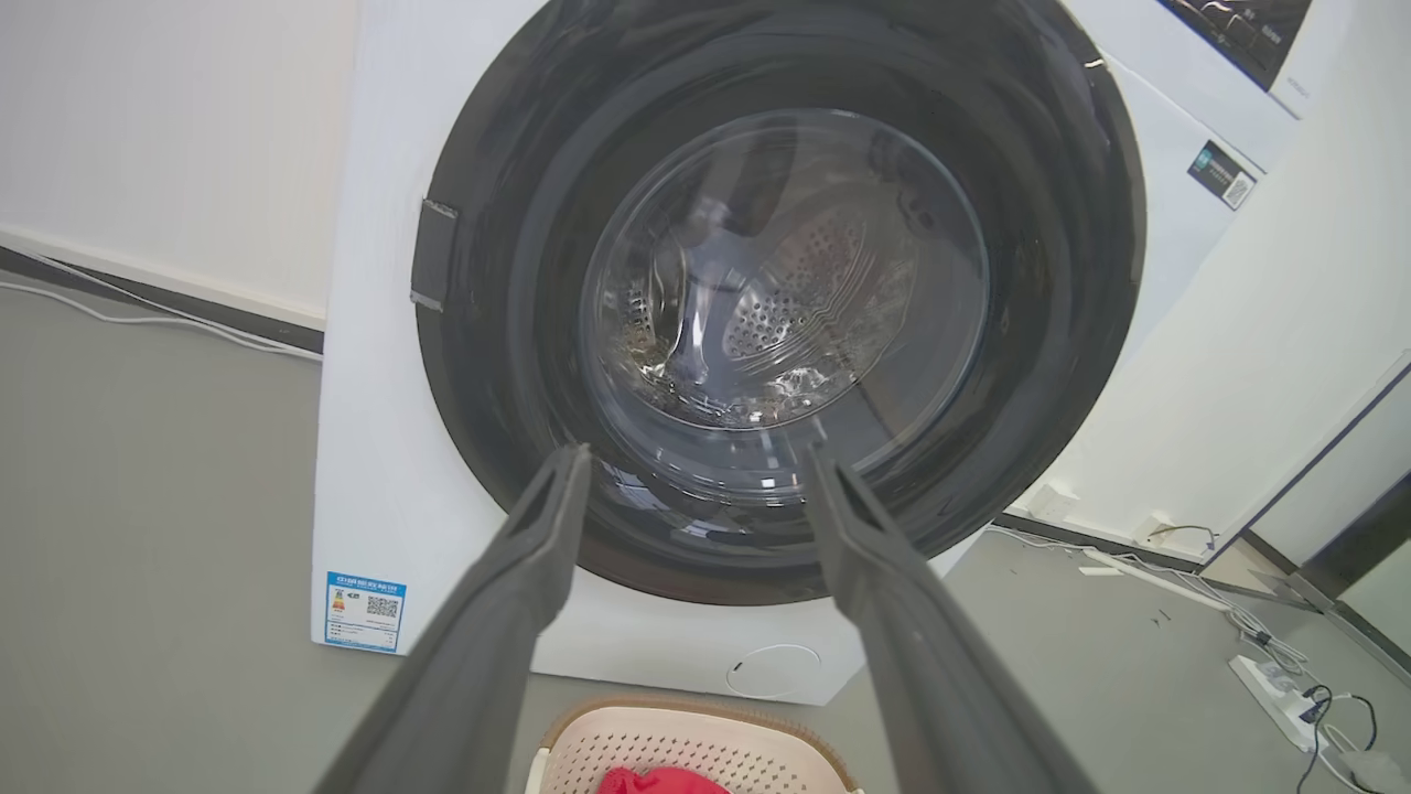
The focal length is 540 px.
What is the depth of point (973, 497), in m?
0.46
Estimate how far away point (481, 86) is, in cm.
28.2
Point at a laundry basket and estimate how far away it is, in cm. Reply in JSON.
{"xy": [756, 753], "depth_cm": 49.6}
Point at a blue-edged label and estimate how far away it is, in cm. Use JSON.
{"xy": [365, 599], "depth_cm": 48.2}
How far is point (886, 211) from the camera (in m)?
0.37
